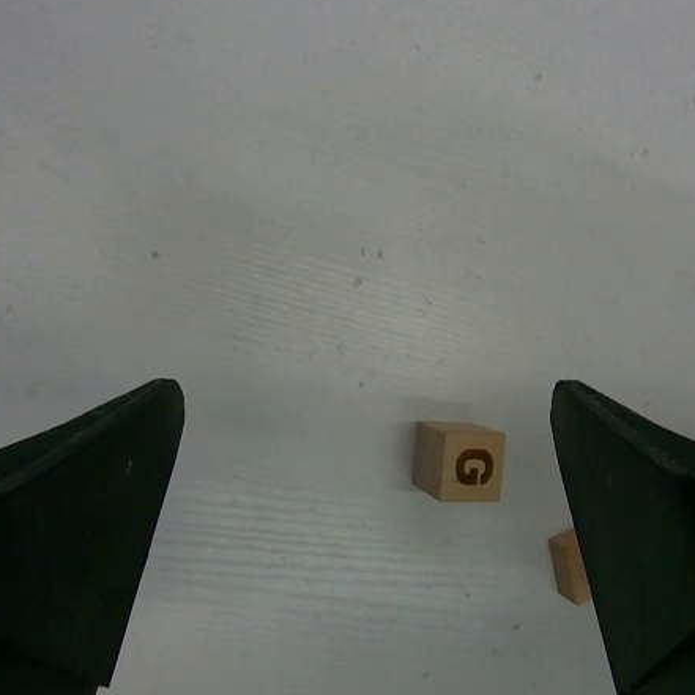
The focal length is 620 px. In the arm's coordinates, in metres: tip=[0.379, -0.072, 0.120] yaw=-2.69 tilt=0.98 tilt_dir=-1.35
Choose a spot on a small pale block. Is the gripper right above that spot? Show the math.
Small pale block: pixel (459, 457)
Spot straight below the gripper: (278, 405)
Offset right in the image ≈ 0.072 m
Offset up in the image ≈ -0.021 m
Image right, in the arm's axes = (cos(yaw), sin(yaw)) = (cos(-2.69), sin(-2.69)) = (-0.900, -0.436)
Image up, in the arm's axes = (-sin(yaw), cos(yaw)) = (0.436, -0.900)
Move = offset right × image right + offset up × image up = 0.072 × (-0.900, -0.436) + (-0.021) × (0.436, -0.900) = (-0.074, -0.012) m
Target = tip + move = (0.379, -0.072) + (-0.074, -0.012) = (0.305, -0.084) m
Length of the move = √((-0.074)² + (-0.012)²) = 0.075 m
Lined up (within 0.02 m)? 0.075 ≥ 0.02, so no
